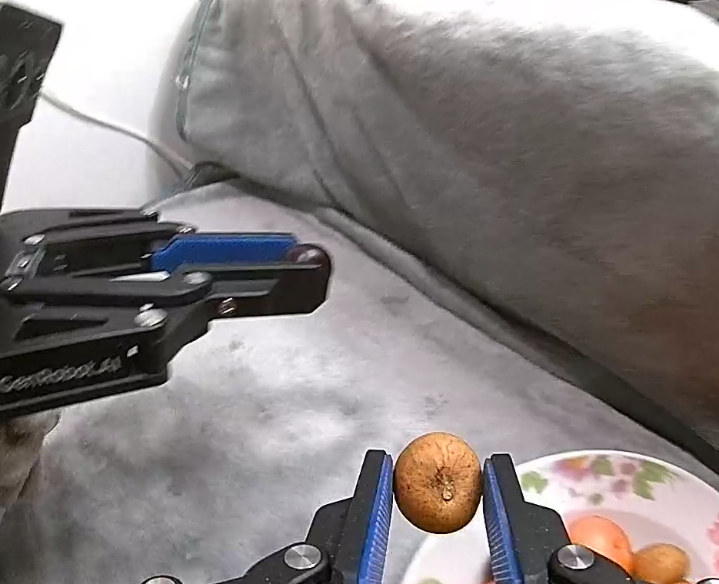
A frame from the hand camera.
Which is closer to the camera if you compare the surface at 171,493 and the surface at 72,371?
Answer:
The surface at 72,371
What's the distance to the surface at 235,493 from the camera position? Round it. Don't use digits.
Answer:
Twenty-three centimetres
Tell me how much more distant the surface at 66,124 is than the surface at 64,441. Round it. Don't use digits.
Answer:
Nine centimetres
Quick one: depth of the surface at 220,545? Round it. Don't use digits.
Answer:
Twenty-one centimetres
